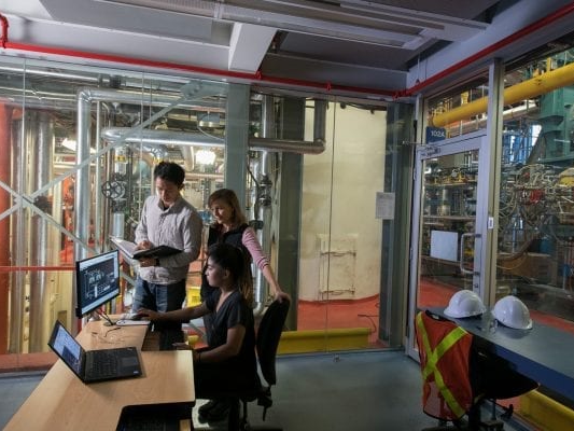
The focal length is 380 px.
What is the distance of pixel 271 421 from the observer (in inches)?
94.9

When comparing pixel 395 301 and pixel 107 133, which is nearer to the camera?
pixel 107 133

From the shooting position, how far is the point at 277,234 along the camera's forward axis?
3.70 metres

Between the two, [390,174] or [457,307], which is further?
[390,174]

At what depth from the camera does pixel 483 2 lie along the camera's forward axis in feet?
6.96

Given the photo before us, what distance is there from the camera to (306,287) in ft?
13.1

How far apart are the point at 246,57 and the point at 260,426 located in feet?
8.16

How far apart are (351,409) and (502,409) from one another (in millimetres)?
1075

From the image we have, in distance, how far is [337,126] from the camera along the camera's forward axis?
3.77 m

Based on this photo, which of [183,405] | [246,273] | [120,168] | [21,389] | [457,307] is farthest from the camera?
[120,168]

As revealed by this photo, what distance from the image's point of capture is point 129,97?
3.18 m

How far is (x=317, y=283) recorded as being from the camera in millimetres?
4096

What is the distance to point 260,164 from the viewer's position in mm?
3561

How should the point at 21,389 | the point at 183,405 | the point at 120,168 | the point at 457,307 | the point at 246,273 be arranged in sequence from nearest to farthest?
the point at 183,405
the point at 246,273
the point at 457,307
the point at 21,389
the point at 120,168

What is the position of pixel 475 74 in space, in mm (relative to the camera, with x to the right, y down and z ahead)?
(1439, -1073, 2946)

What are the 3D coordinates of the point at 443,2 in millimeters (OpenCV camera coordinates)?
(855, -1165, 2111)

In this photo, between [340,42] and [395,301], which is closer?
[340,42]

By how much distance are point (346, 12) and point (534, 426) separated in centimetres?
275

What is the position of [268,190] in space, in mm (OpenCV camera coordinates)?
(-174, -240, 3637)

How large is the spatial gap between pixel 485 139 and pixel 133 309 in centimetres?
264

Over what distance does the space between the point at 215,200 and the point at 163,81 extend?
1.49 metres

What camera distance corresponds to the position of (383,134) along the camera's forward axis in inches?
148

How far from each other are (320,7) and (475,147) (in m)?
1.59
